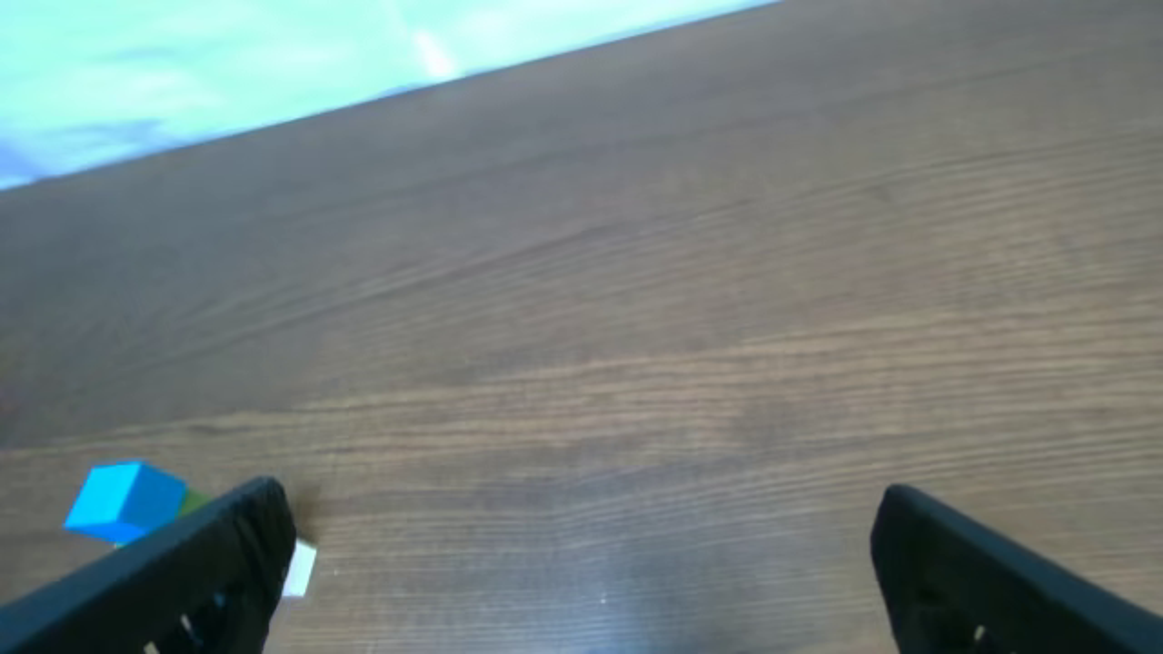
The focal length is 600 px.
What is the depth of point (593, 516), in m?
0.322
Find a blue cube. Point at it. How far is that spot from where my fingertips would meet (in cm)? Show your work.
Where the fingertips would meet: at (580, 516), depth ≈ 9.9 cm
Blue cube: at (131, 496), depth ≈ 24.4 cm
Ahead = object depth − fingertip depth = 24.4 − 9.9 = 14.5 cm
Right of the fingertips ≈ -18.5 cm
Down from the fingertips ≈ 3.7 cm
Total distance = √(ahead² + right² + down²) = √(14.5² + (-18.5)² + 3.7²) = 23.8 cm
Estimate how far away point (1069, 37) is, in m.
0.441
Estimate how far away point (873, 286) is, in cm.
36.2
